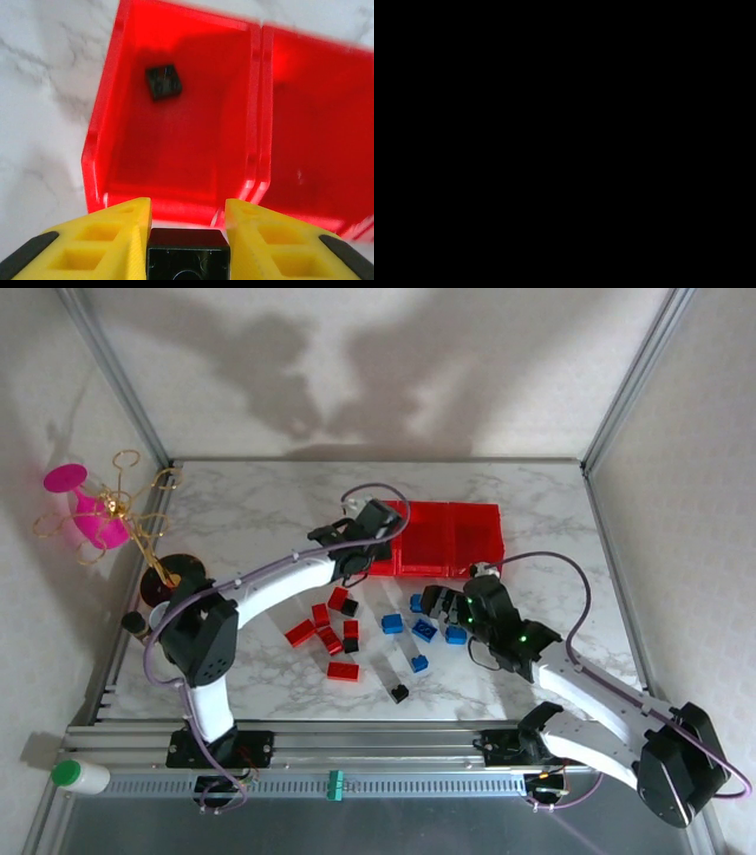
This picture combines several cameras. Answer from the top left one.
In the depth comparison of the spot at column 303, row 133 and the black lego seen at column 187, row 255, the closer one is the black lego seen at column 187, row 255.
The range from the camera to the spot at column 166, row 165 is 232mm.
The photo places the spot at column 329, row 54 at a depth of 214mm.
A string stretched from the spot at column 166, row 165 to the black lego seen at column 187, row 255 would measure 154mm.
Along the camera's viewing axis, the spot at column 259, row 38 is 194mm out.
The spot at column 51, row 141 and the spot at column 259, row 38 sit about 214mm from each other.
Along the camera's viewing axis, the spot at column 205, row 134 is 245mm out.
